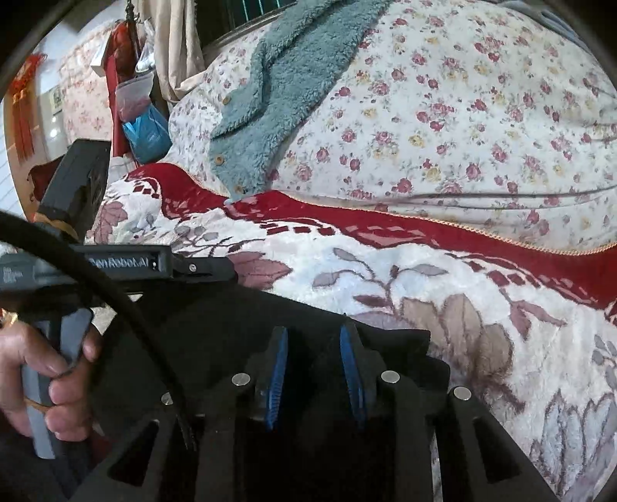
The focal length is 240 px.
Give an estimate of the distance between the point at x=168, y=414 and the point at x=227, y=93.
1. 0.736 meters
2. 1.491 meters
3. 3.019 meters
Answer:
1.
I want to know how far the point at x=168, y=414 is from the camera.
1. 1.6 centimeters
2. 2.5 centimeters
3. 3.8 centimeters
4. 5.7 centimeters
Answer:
4.
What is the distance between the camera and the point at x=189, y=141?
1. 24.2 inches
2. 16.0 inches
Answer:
1.
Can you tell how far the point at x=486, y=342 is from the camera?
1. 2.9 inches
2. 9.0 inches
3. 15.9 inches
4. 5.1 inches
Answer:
4.
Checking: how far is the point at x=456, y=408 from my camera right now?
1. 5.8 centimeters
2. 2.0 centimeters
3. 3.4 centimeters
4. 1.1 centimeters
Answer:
1.
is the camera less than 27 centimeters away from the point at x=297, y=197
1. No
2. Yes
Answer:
1.
